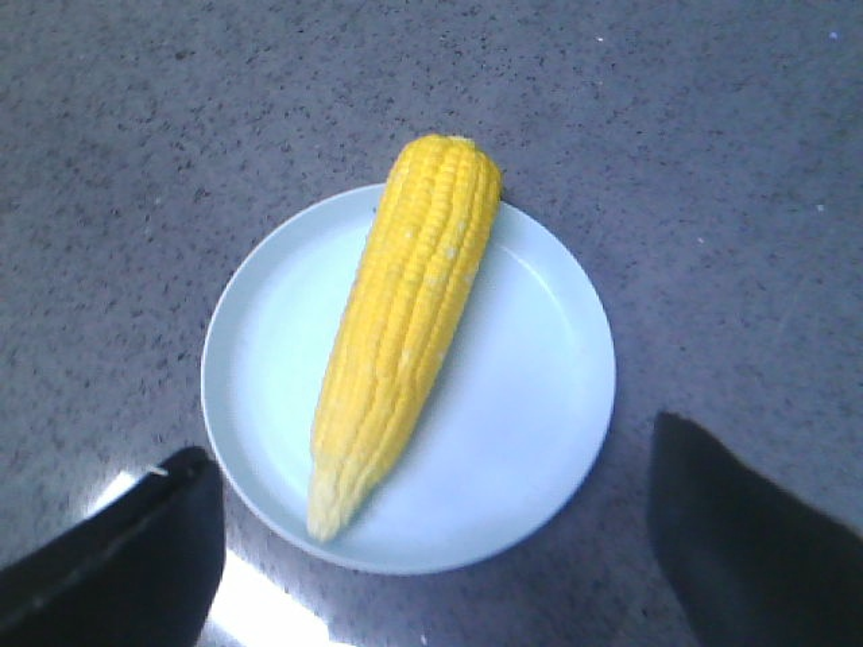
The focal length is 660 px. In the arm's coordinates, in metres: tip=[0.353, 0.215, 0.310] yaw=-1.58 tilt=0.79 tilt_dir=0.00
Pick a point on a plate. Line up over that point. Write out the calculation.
Plate: at (504, 445)
Spot straight below the gripper: (447, 560)
Offset right in the picture ≈ 0.028 m
Offset up in the picture ≈ 0.048 m
Picture right, in the arm's axes = (cos(yaw), sin(yaw)) = (cos(-1.58), sin(-1.58)) = (-0.009, -1.000)
Picture up, in the arm's axes = (-sin(yaw), cos(yaw)) = (1.000, -0.009)
Move = offset right × picture right + offset up × picture up = 0.028 × (-0.009, -1.000) + 0.048 × (1.000, -0.009) = (0.048, -0.028) m
Target = tip + move = (0.353, 0.215) + (0.048, -0.028) = (0.401, 0.187) m
Distance to move = √(0.048² + (-0.028)²) = 0.056 m
Already lined up (within 0.02 m)? 0.056 ≥ 0.02, so no
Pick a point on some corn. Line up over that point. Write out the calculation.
Corn: at (429, 232)
Spot straight below the gripper: (447, 560)
Offset right in the picture ≈ -0.004 m
Offset up in the picture ≈ 0.124 m
Picture right, in the arm's axes = (cos(yaw), sin(yaw)) = (cos(-1.58), sin(-1.58)) = (-0.009, -1.000)
Picture up, in the arm's axes = (-sin(yaw), cos(yaw)) = (1.000, -0.009)
Move = offset right × picture right + offset up × picture up = -0.004 × (-0.009, -1.000) + 0.124 × (1.000, -0.009) = (0.124, 0.003) m
Target = tip + move = (0.353, 0.215) + (0.124, 0.003) = (0.477, 0.218) m
Distance to move = √(0.124² + 0.003²) = 0.124 m
Already lined up (within 0.02 m)? 0.124 ≥ 0.02, so no
